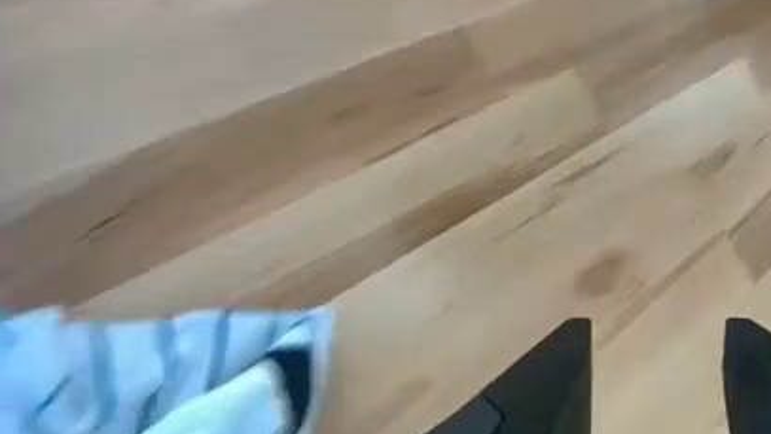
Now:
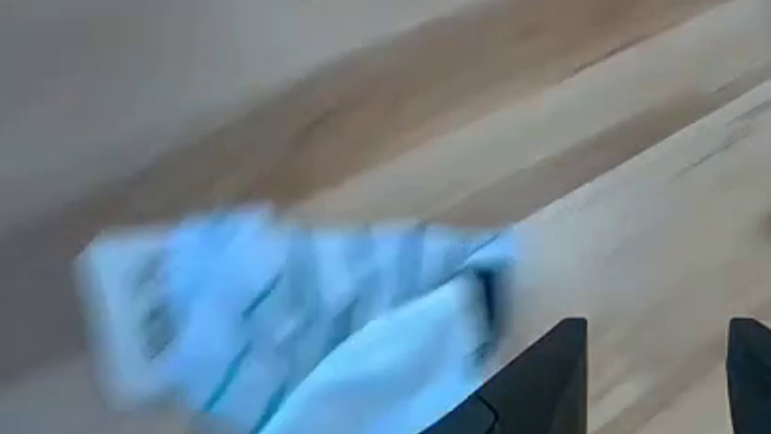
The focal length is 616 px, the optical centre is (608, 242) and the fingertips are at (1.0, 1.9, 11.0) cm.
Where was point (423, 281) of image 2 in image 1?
[228, 368]
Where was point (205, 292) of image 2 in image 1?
out of view
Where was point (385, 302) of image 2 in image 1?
[197, 386]
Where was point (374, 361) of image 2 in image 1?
out of view
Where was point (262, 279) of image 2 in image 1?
[54, 377]
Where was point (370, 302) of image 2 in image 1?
[175, 389]
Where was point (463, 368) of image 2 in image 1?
out of view
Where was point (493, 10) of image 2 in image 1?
[311, 95]
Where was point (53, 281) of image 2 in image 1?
out of view
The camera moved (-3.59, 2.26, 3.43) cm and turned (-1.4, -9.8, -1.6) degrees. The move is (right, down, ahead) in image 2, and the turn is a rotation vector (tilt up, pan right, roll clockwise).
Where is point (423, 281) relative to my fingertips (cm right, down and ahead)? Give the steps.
In image 1: (228, 368)
Lens distortion: small
Corrected for the turn = (228, 368) rotated by (1.4, 9.8, 1.6) degrees = (359, 334)
Disparity in x = 359 - 423 = -64 px
Pixels from centre = 359 - 608 = -249 px
Depth = (focal length * move right - pixels from centre * move ahead) / disparity = (616 * (-3.59) - (-249) * 3.43) / (-64) = (-2211.44 - (-854.07)) / (-64) = -1357.37 / (-64) = 21.2 cm
Right of the camera = (x - centre x) * depth / focal length = (423 - 608) * 21.2 / 616 = -6.4 cm
Down from the camera = (y - centre y) * depth / focal length = (281 - 242) * 21.2 / 616 = 1.3 cm
From the fingertips = (right, down, depth) - fingertips = (-6.4, 1.3, 21.2) - (1.0, 1.9, 11.0) = (-7.4, -0.6, 10.2) cm
Would the fingertips close on that exact spot? no
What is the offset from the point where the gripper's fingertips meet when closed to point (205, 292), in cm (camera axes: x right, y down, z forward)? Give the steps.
In image 1: out of view, so can't triangulate
Depth by eye ~ 19.1 cm
Right of the camera ~ -12.7 cm
Down from the camera ~ 1.6 cm
From the fingertips = (right, down, depth) - fingertips = (-12.7, 1.6, 19.1) - (1.0, 1.9, 11.0) = (-13.7, -0.3, 8.1) cm
Would the fingertips close on that exact spot? no
